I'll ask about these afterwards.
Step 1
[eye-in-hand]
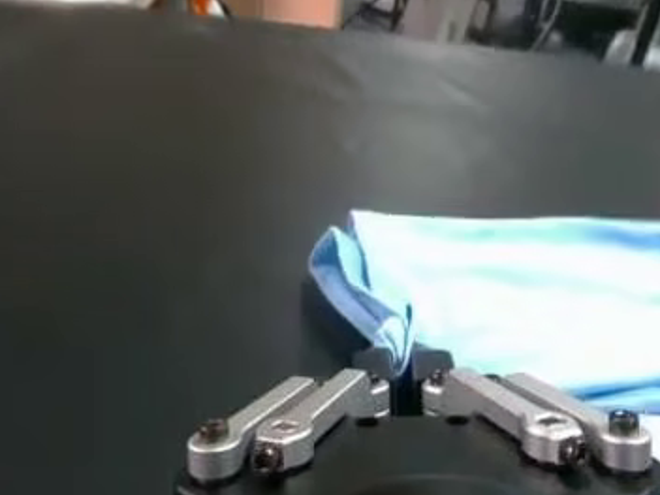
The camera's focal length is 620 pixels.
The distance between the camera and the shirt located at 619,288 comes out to 27.3 cm.
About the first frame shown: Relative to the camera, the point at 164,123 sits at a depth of 38.6 cm.
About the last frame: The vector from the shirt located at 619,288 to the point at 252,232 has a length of 17.3 cm.
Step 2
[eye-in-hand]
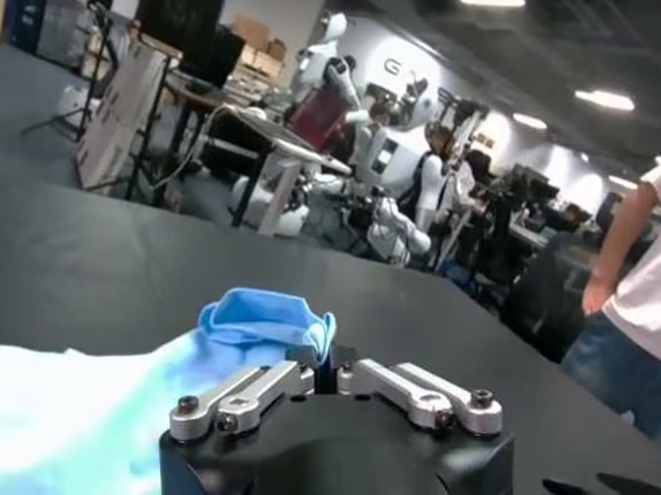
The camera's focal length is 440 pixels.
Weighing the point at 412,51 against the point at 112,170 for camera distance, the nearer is the point at 112,170.
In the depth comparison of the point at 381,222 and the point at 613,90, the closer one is the point at 381,222.
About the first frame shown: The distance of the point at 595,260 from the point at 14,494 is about 24.7 cm.
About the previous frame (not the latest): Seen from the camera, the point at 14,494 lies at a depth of 18.9 cm.
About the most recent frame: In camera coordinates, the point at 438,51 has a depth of 586.3 cm.
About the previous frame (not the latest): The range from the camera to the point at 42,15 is 52.5 cm.
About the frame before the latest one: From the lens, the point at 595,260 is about 28.7 cm away.
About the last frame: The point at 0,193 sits 44.4 cm from the camera.
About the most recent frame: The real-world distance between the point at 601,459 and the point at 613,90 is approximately 599.8 cm.
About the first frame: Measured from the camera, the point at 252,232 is 30.2 cm away.
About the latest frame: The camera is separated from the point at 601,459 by 54.0 cm.
